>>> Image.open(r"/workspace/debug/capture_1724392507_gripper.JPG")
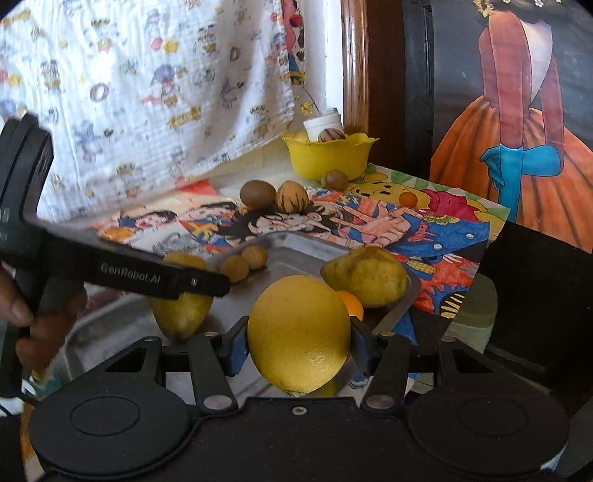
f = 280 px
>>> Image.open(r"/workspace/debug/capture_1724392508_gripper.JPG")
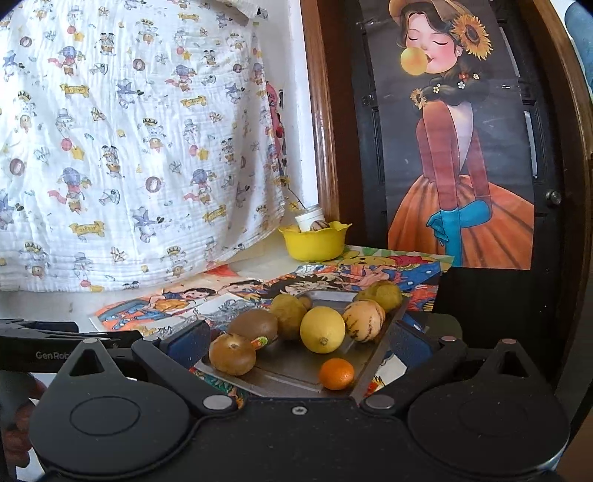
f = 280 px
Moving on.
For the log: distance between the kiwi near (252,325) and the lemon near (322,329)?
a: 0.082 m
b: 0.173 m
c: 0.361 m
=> a
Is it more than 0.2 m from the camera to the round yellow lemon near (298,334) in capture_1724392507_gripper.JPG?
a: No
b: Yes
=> a
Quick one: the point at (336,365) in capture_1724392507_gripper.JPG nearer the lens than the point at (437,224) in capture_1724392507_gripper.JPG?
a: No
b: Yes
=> b
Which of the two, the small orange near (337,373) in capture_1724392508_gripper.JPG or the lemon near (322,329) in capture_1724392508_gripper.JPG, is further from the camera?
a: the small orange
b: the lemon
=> b
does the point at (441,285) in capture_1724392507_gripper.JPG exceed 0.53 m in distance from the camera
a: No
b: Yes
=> a
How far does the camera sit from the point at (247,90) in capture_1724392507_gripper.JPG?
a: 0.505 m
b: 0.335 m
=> a
